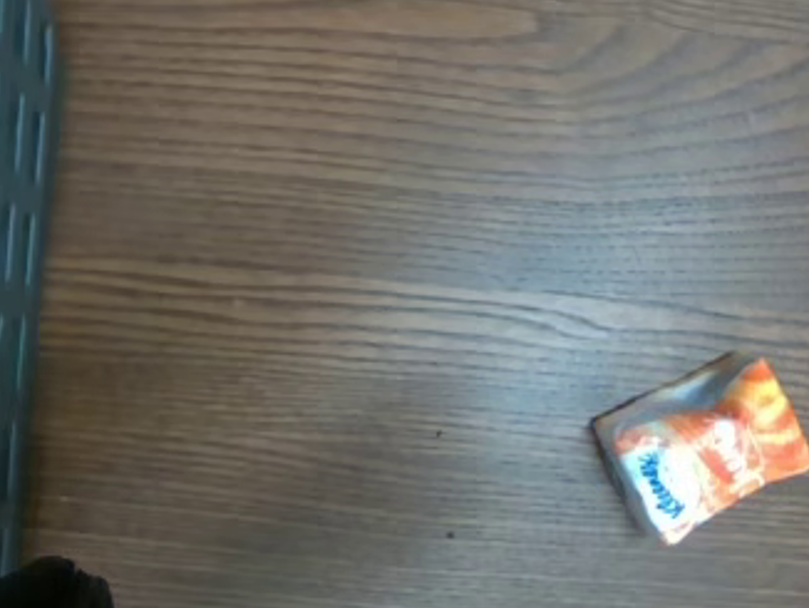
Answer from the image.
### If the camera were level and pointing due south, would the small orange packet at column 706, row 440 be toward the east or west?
west

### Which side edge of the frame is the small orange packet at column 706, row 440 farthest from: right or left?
left

